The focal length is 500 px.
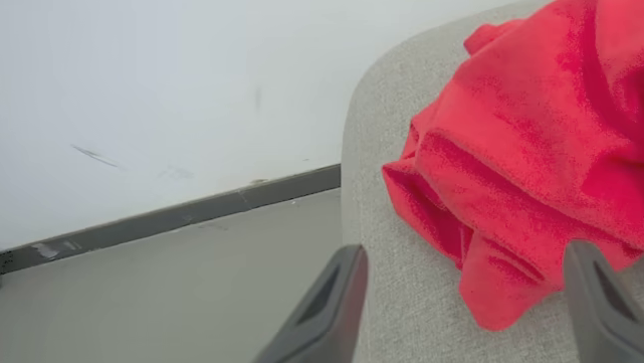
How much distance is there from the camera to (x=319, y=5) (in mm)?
669

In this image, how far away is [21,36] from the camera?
2.379ft

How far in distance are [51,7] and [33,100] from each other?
0.468 ft

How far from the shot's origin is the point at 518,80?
5.98 inches

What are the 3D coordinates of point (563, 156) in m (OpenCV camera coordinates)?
(0.069, -0.009, 0.138)

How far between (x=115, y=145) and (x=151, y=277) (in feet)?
0.696

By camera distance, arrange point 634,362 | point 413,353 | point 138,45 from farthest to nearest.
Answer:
point 138,45
point 413,353
point 634,362

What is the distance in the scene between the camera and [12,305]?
0.937m

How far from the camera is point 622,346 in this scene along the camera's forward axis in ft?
0.230

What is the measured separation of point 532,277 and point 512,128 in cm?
5.0

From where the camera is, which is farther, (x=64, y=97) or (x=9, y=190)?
(x=9, y=190)

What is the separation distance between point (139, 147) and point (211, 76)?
0.563 ft

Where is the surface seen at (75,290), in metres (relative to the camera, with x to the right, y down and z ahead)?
(-0.402, 0.185, 0.916)

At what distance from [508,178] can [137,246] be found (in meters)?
0.882

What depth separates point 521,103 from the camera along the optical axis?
0.151 meters

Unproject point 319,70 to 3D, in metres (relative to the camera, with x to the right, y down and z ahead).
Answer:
(0.002, -0.145, 0.725)

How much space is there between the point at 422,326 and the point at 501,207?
0.308ft

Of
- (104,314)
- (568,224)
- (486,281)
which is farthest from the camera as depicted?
(104,314)

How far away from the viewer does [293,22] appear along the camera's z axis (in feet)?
2.249

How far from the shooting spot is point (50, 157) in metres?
0.845

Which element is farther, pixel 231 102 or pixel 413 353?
pixel 231 102

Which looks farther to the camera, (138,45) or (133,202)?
(133,202)

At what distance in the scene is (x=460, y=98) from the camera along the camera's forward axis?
6.85 inches
